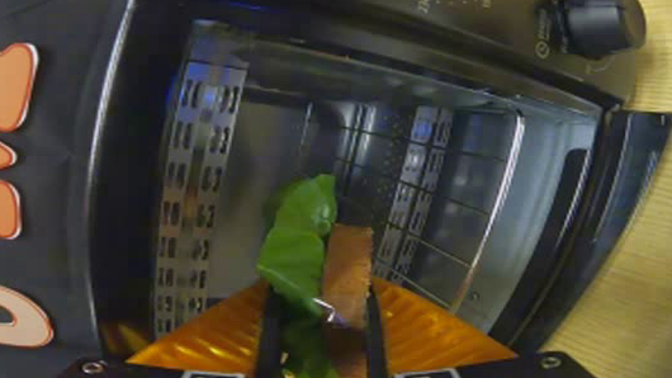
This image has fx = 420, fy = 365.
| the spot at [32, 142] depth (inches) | 19.0 |
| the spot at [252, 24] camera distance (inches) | 4.1 |
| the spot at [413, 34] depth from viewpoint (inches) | 4.7 |
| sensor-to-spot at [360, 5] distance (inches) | 4.1 |
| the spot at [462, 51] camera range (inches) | 5.0 |
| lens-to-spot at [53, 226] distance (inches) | 21.2 |
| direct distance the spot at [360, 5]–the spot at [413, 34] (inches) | 0.9 |
